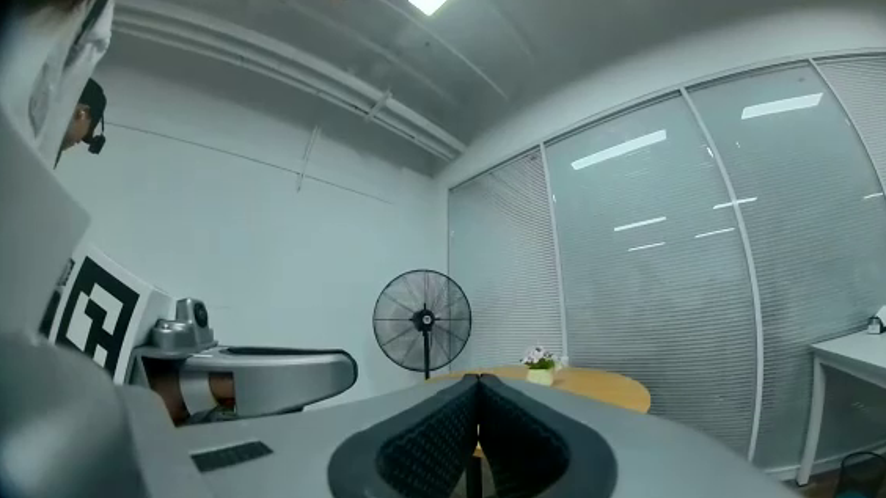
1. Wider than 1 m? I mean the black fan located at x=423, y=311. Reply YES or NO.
NO
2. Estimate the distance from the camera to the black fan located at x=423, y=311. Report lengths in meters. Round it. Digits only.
1.8
